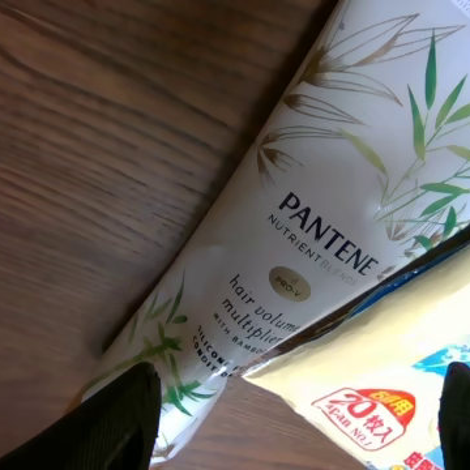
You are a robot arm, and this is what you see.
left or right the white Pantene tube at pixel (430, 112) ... Right
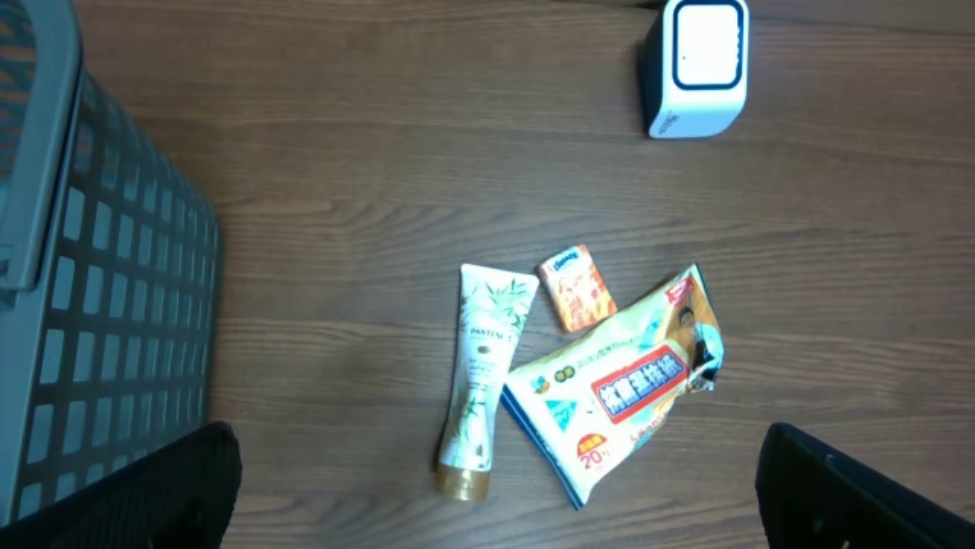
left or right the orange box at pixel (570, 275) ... Right
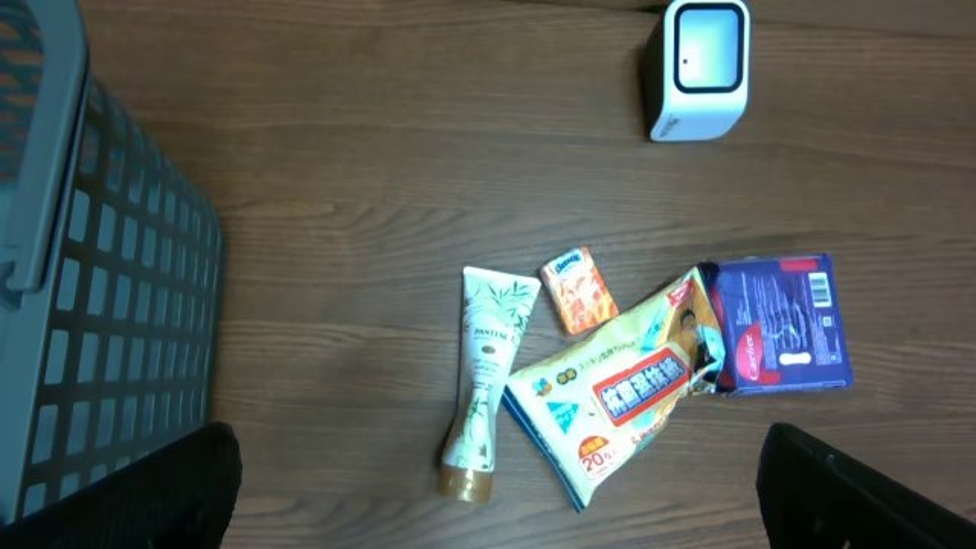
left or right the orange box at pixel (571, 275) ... Right
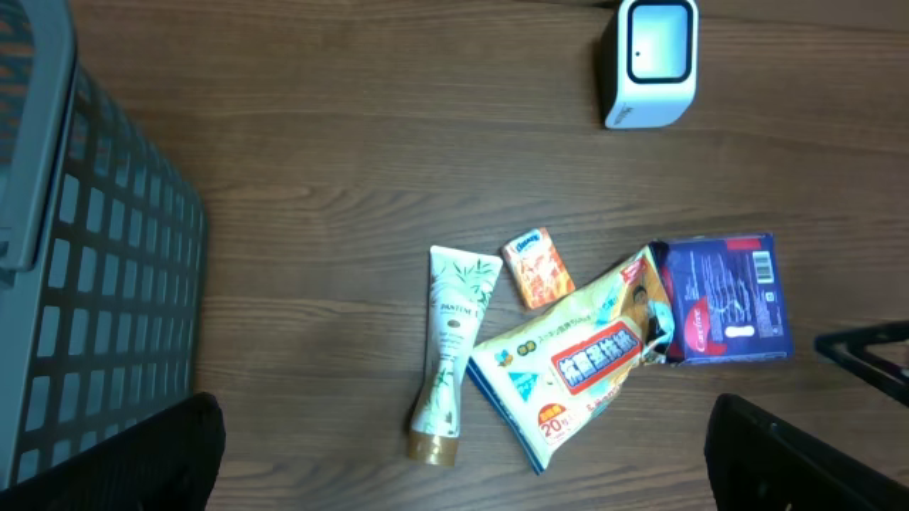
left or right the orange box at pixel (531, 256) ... Right
